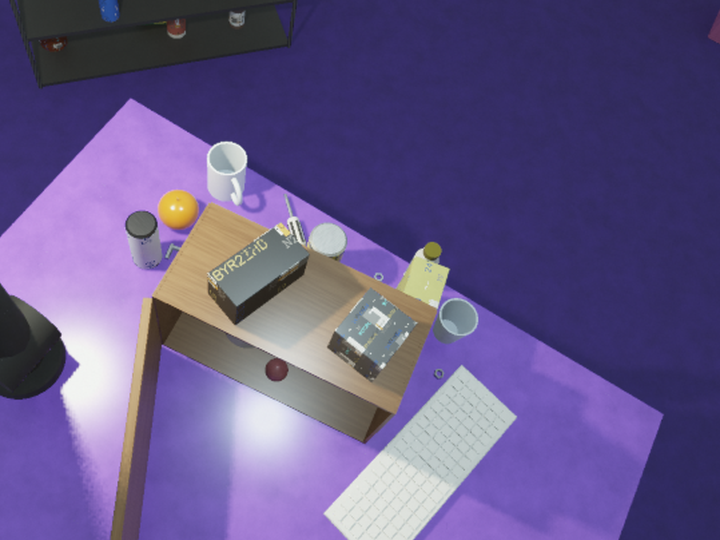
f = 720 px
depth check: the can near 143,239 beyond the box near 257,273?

yes

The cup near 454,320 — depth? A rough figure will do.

1.3 metres

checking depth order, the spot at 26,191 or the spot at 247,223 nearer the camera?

the spot at 247,223

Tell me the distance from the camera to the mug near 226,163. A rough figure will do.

1.4 metres

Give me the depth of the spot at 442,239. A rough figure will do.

2.3 metres

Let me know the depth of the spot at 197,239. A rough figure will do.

1.1 metres

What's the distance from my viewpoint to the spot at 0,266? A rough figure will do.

1.2 metres

